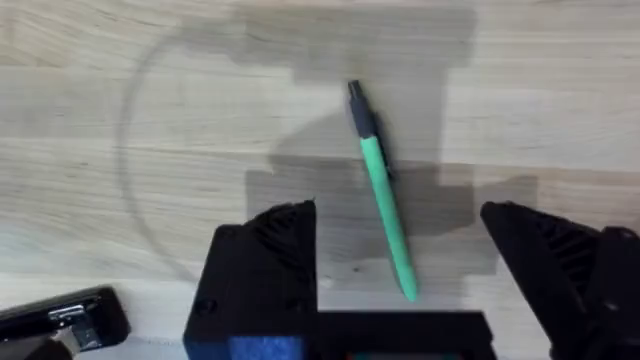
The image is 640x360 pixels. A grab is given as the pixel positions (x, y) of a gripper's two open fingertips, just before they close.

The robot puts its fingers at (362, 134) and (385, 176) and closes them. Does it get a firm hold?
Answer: No

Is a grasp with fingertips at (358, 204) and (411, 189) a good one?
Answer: Yes

